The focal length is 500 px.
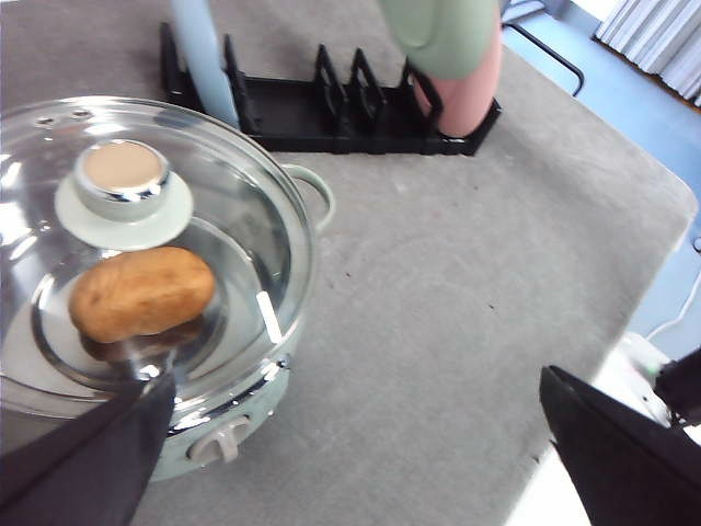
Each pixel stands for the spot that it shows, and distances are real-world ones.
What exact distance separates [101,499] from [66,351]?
0.313m

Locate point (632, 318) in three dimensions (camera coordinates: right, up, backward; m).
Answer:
(0.328, -0.069, -0.612)

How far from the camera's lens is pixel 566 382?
0.114 meters

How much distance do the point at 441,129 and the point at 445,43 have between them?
0.167m

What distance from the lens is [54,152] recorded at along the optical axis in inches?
13.12

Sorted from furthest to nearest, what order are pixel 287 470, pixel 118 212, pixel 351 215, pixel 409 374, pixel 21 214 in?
pixel 351 215, pixel 409 374, pixel 287 470, pixel 21 214, pixel 118 212

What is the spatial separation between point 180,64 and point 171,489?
1.405ft

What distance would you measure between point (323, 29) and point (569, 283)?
54.0cm

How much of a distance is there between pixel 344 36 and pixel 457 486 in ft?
2.224

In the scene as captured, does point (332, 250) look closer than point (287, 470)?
No

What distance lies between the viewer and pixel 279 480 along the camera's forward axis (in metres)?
0.384

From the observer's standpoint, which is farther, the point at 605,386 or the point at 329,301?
the point at 605,386

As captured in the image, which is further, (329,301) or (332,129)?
(332,129)

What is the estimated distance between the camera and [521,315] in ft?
1.839

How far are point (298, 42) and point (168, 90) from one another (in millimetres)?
297

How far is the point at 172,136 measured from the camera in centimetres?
37.5

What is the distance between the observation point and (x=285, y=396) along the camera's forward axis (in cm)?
42.4

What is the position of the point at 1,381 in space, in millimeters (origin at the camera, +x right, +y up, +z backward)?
(-178, -59, -245)

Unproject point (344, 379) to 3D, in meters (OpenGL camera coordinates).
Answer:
(-0.018, -0.106, -0.449)

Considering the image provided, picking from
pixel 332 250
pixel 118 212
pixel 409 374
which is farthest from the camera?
pixel 332 250

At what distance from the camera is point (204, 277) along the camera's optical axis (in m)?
0.357

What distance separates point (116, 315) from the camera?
329 mm

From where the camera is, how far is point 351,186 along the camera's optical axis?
60.0cm
